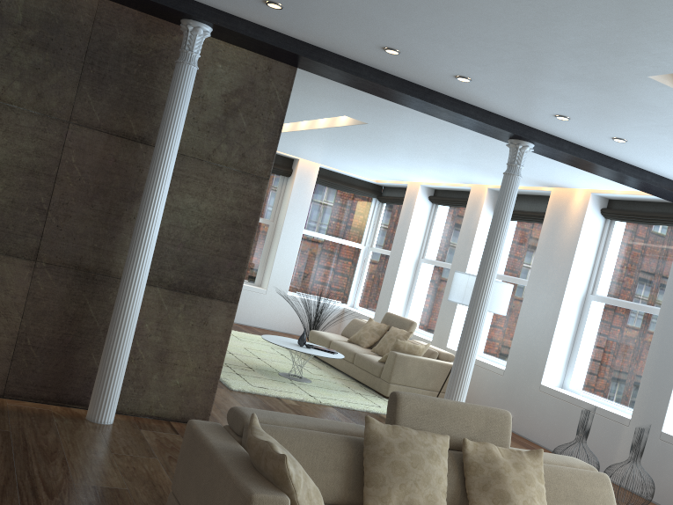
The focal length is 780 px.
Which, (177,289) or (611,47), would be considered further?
(177,289)

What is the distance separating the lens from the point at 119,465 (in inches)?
184

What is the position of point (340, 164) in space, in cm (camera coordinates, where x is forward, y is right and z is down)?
(1266, 6, -143)

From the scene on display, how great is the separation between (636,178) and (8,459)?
5.65 metres

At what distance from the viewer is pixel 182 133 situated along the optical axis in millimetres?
5792

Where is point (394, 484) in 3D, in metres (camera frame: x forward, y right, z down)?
(3.74, 0.28, 1.12)

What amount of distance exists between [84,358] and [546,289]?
5859 mm

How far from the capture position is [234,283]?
608cm

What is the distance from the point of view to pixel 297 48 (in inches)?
222

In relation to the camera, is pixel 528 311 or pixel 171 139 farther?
pixel 528 311

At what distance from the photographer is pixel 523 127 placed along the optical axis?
21.5 feet

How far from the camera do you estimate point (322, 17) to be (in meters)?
4.97

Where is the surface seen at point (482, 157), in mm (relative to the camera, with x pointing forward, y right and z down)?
(8635, 1602, -1046)

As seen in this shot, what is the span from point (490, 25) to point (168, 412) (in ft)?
12.0

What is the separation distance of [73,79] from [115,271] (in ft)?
4.54

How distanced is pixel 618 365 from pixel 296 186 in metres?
6.58

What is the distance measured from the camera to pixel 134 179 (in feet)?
18.6

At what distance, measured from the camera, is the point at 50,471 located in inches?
169

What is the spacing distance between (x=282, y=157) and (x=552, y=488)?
32.5ft

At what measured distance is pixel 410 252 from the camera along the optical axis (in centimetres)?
1280

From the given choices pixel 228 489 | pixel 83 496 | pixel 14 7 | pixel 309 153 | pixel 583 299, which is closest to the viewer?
pixel 228 489

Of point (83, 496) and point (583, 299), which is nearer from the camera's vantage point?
point (83, 496)

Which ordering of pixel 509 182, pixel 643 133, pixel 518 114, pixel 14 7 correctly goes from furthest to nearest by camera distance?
pixel 509 182
pixel 518 114
pixel 643 133
pixel 14 7
